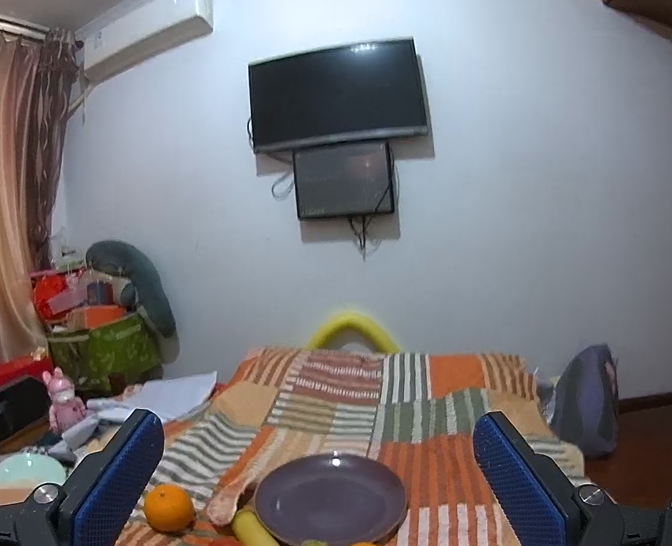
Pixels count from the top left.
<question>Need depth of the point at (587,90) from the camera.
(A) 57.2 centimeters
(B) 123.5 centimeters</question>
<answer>(B)</answer>
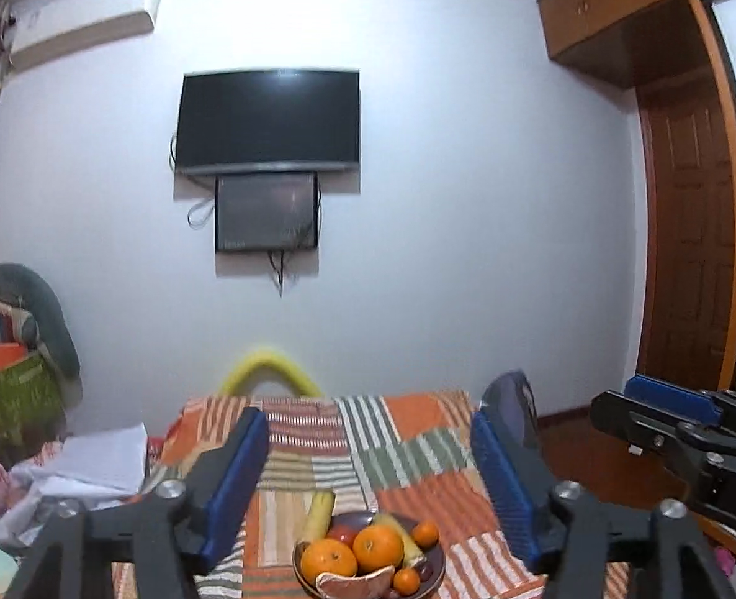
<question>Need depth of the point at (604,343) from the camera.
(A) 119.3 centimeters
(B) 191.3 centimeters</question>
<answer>(B)</answer>
